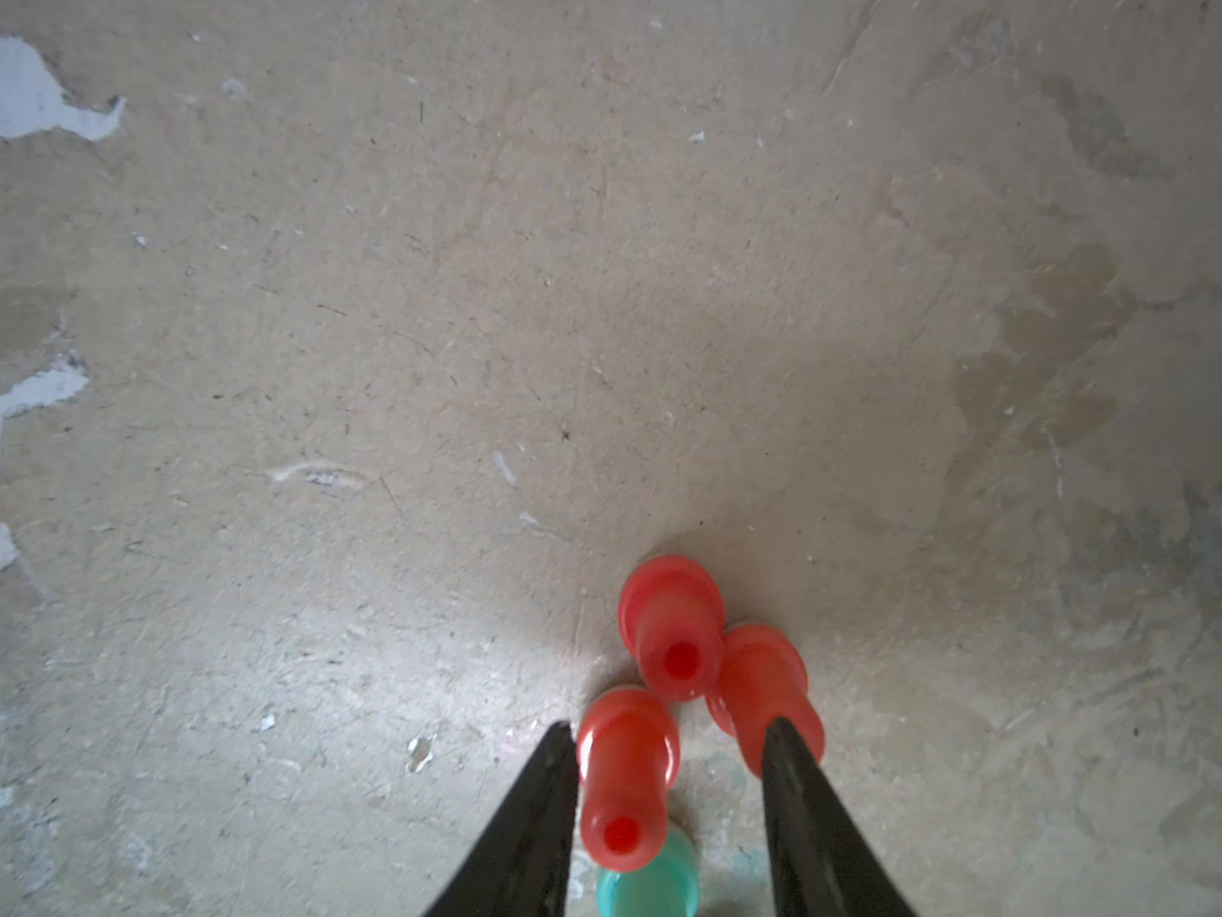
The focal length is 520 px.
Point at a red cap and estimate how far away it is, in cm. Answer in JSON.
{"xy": [672, 609], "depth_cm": 11.1}
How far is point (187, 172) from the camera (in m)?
0.121
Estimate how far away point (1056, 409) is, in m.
0.143
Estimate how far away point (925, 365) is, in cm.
13.9
